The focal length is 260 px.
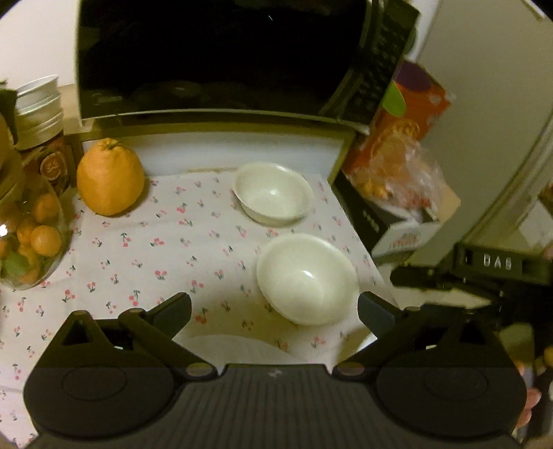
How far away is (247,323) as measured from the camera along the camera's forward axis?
0.25m

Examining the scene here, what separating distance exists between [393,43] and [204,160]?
0.35m

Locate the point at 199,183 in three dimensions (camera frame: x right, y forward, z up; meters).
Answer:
(-0.113, 0.371, 0.076)

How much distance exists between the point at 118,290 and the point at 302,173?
34.6 cm

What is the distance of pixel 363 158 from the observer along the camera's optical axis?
2.023ft

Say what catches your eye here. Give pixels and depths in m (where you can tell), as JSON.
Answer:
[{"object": "cherry-print cloth", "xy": [138, 249], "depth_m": 0.273}, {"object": "black microwave", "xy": [207, 59], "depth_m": 0.232}, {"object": "large orange citrus", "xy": [110, 180], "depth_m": 0.246}, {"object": "white plate", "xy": [235, 349]}]

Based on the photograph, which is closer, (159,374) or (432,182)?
(159,374)

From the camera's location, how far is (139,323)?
0.08 meters

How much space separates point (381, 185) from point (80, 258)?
614 millimetres

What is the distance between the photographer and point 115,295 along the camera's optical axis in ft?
0.75

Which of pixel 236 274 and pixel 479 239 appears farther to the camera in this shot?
pixel 479 239

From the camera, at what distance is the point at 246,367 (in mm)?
60

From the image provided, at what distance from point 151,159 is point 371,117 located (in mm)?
361

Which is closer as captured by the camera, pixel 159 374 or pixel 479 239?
pixel 159 374

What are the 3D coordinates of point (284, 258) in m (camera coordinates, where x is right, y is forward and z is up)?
(0.012, 0.293, -0.027)

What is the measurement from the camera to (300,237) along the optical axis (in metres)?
0.29

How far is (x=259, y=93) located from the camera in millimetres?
289

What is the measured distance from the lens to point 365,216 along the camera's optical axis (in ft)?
1.99
